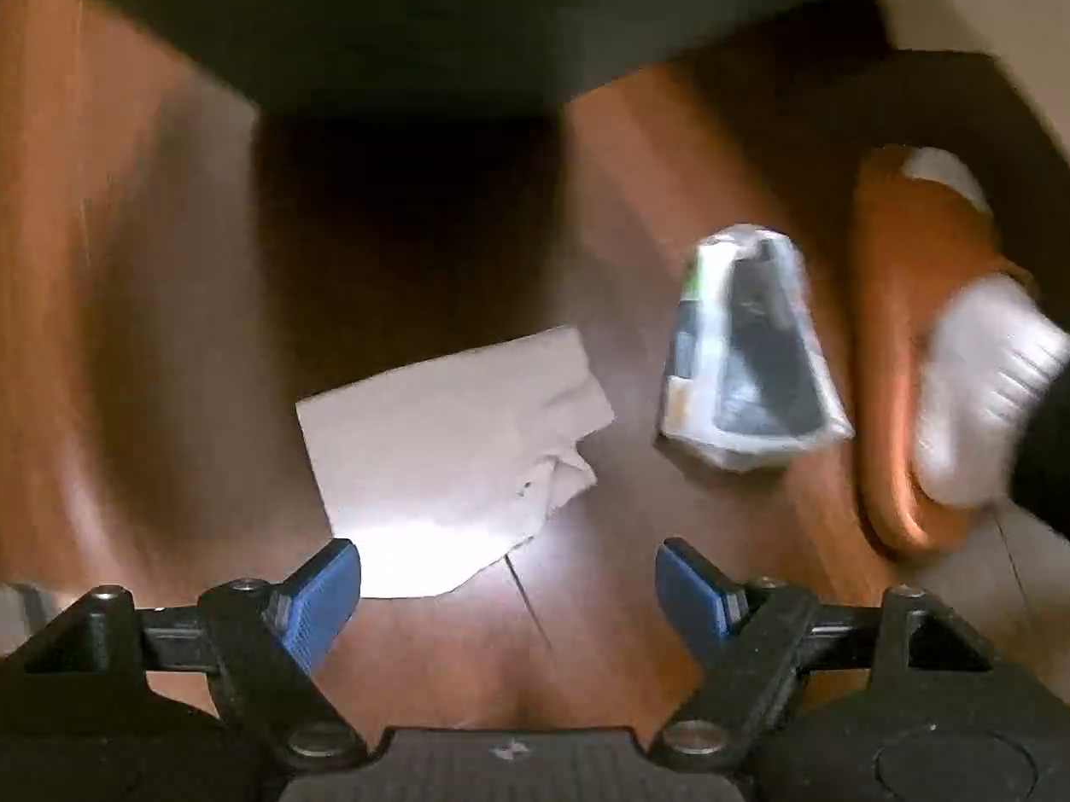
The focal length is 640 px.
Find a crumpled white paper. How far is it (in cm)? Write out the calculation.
Location: (451, 446)
Edges: (326, 512), (613, 417)
Span in pixels = sqrt((613 - 326)^2 + (512 - 417)^2) = 302 px
Physical span ≈ 13.3 cm
Distance from the camera = focal length * physical span / span in pixels = 640 * 13.3 / 302 = 28.2 cm
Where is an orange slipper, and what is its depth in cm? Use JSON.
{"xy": [898, 360], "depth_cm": 28.6}
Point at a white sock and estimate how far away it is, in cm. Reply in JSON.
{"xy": [977, 392], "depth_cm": 24.3}
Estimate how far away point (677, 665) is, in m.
0.26
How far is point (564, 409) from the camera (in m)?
0.28
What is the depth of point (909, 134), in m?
0.40
